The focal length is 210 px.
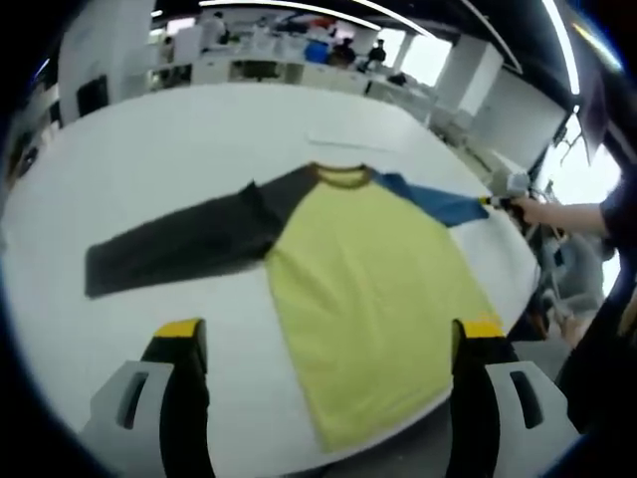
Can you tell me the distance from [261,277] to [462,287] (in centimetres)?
33.4

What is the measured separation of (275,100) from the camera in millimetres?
626

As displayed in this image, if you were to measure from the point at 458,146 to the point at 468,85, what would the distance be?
1526 mm

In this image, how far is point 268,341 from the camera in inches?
7.93

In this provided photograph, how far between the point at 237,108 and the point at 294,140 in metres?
0.267

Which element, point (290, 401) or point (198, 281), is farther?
point (198, 281)

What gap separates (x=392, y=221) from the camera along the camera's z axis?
1.211 feet

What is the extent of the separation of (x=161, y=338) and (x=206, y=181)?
1.022 ft

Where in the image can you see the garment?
(369, 289)

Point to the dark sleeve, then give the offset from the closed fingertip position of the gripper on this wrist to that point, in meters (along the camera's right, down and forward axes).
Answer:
[179, 249], offset (-0.190, -0.029, 0.103)

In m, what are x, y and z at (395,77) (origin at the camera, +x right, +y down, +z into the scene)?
(0.952, -2.173, 2.255)

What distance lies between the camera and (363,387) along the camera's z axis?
0.188 metres

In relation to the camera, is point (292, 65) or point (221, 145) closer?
point (221, 145)

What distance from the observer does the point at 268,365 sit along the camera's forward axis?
184 millimetres

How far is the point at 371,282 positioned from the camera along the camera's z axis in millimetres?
279

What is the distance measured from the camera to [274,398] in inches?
6.38

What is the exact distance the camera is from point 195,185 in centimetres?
30.3

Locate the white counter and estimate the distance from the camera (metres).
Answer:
(179,149), 0.349 metres

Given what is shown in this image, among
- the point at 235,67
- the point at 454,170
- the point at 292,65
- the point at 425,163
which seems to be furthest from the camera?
the point at 292,65

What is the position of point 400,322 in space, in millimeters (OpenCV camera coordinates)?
(97, 118, 252)
